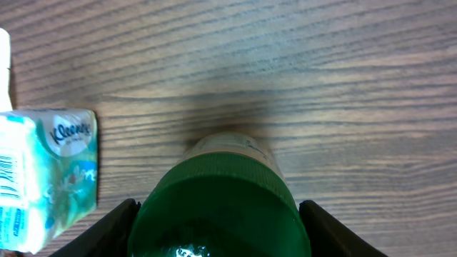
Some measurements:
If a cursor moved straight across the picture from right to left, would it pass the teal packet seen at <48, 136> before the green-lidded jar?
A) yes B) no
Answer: B
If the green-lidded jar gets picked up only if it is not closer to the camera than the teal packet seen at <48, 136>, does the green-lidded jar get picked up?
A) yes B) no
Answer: B
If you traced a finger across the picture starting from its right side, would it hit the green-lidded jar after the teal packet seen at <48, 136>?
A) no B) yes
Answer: A
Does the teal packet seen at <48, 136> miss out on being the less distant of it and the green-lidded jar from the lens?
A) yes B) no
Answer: A
